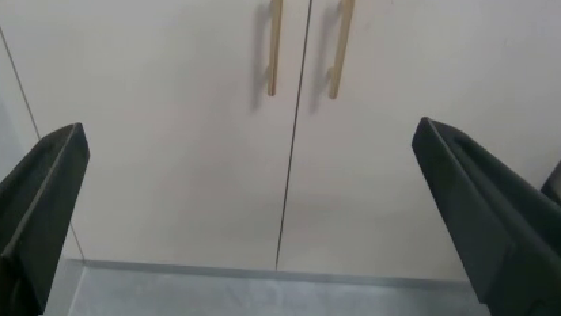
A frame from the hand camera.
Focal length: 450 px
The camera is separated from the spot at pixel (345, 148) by 65.6 cm.
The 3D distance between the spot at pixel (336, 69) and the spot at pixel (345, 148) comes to 15.1 cm.
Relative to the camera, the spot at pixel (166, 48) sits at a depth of 53.2 cm.
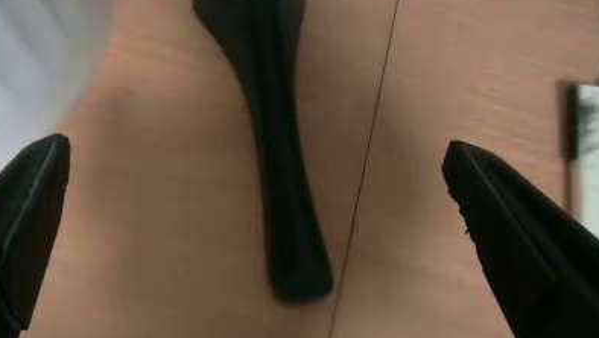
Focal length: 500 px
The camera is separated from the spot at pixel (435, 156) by 21.3 cm.
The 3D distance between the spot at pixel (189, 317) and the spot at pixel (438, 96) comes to 13.8 cm.
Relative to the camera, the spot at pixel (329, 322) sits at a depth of 18.5 cm.
